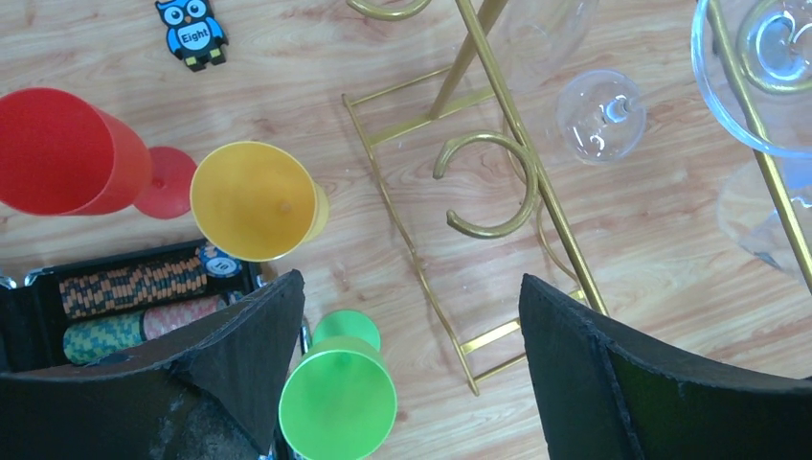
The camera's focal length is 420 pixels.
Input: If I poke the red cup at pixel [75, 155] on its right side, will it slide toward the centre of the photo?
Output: No.
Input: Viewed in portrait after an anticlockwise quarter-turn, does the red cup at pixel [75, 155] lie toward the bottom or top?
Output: Bottom.
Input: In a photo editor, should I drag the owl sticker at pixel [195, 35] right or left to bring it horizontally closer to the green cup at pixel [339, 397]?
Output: Right.
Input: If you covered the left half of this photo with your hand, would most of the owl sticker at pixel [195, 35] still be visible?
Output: No.
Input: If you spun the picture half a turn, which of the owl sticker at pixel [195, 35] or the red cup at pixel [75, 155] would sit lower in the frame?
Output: The owl sticker.
